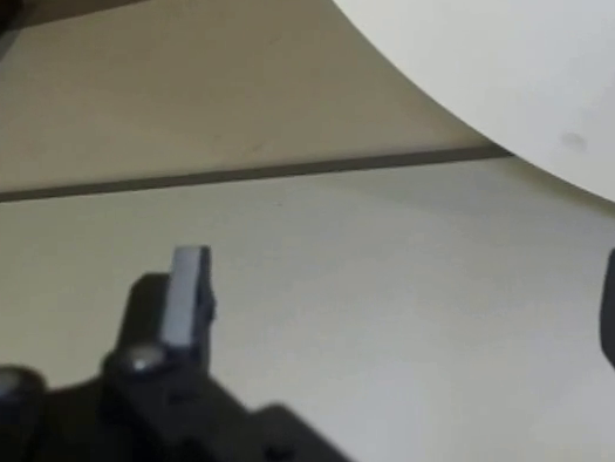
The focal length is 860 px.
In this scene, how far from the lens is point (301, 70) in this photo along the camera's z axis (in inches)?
42.54

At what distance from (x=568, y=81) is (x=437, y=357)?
0.251 metres

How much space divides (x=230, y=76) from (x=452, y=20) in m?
0.604

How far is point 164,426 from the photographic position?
4.13 inches

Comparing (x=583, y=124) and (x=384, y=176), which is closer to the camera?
(x=583, y=124)

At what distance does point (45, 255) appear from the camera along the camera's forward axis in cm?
103.6

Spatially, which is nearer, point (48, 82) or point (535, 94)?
point (535, 94)

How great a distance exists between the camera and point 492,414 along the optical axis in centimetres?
66.3

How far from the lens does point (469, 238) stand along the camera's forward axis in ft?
2.582

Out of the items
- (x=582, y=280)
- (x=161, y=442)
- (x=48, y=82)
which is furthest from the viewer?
(x=48, y=82)

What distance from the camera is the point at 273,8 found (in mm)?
1211

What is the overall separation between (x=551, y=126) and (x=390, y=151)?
29.6 cm

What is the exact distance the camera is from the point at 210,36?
1.237m

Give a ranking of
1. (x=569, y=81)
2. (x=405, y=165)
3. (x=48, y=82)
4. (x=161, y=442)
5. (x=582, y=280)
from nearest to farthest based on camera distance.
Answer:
(x=161, y=442), (x=569, y=81), (x=582, y=280), (x=405, y=165), (x=48, y=82)

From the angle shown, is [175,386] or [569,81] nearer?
[175,386]

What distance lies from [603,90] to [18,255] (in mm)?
744

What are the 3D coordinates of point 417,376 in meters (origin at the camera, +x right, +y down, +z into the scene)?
(0.088, 0.118, 0.712)

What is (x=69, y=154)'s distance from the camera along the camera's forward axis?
3.873ft

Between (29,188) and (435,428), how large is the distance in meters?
0.714

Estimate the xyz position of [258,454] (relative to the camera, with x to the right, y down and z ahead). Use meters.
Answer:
(-0.005, 0.024, 0.094)

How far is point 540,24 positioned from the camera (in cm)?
56.0

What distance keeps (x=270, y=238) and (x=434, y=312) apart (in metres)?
0.213

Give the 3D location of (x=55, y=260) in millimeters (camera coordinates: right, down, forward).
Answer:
(-304, 36, 1019)
